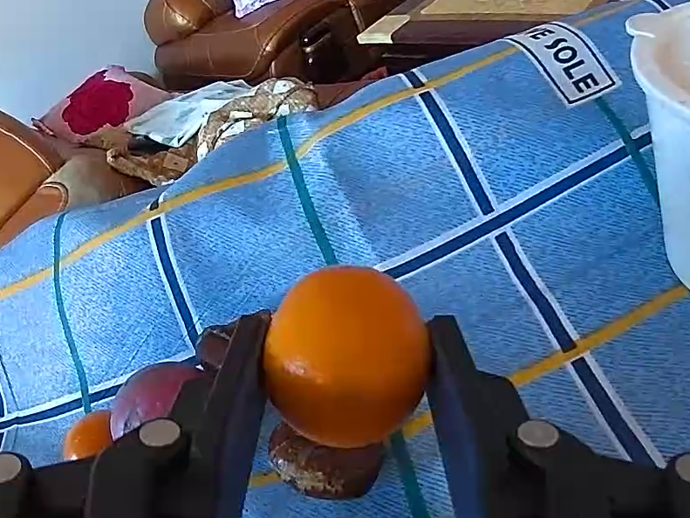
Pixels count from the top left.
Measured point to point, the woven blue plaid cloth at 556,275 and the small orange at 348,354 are 158 millimeters apart.
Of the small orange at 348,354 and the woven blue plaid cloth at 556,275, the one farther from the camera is the woven blue plaid cloth.
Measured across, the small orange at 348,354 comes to 33 millimeters.
